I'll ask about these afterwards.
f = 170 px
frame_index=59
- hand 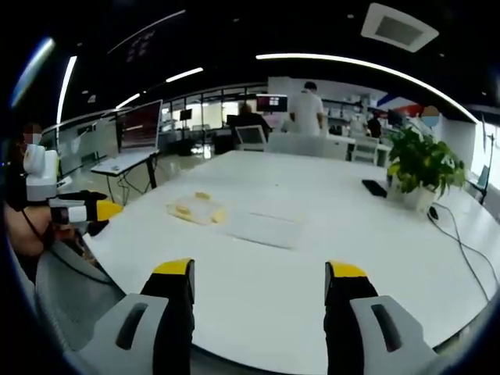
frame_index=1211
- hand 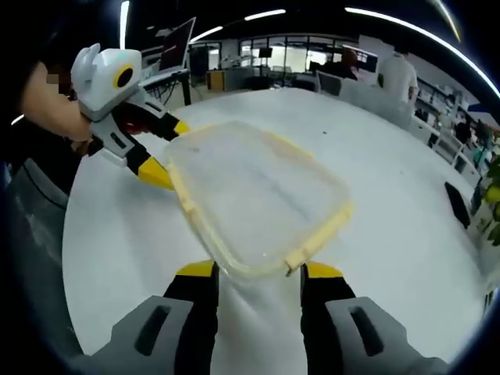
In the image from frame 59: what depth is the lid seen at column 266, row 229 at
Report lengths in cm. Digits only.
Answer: 40.2
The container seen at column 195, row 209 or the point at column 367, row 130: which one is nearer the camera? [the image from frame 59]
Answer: container seen at column 195, row 209
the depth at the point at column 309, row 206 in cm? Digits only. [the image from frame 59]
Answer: 50.2
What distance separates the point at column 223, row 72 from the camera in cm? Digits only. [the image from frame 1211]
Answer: 388.3
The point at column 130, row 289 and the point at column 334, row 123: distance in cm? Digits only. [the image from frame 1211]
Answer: 55.5
